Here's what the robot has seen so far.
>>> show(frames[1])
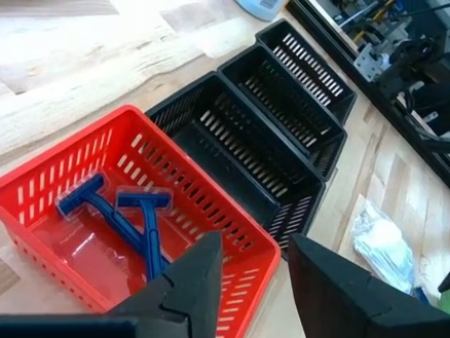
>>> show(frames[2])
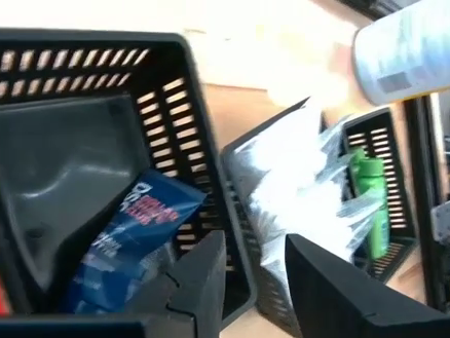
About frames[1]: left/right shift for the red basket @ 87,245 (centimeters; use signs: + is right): -10.3
